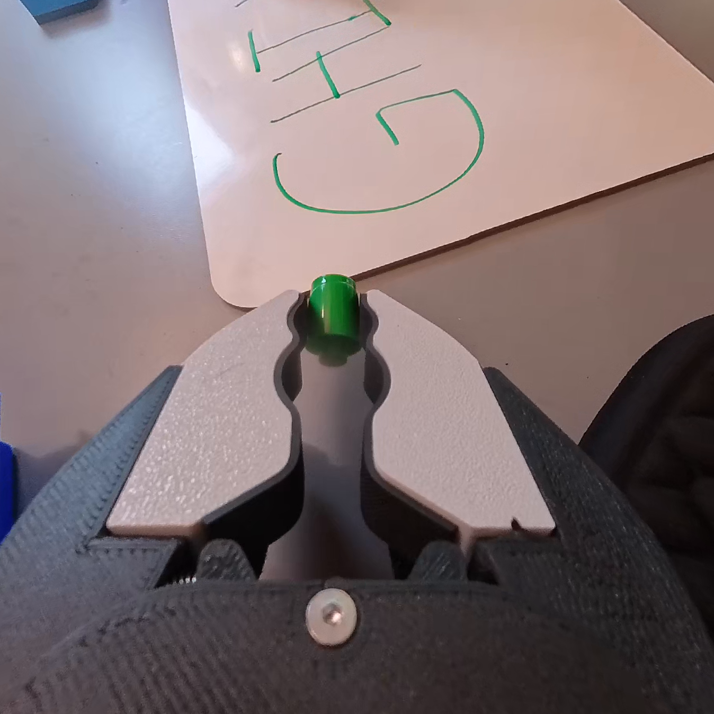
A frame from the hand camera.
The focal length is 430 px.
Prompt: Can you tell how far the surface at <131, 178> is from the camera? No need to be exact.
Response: 22 centimeters

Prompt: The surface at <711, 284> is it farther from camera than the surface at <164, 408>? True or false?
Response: true

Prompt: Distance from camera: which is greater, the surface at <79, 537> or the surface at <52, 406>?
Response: the surface at <52, 406>

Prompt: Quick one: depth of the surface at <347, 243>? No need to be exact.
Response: 18 centimeters

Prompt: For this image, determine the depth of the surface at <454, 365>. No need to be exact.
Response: 10 centimeters

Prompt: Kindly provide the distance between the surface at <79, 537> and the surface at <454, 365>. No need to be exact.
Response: 8 centimeters

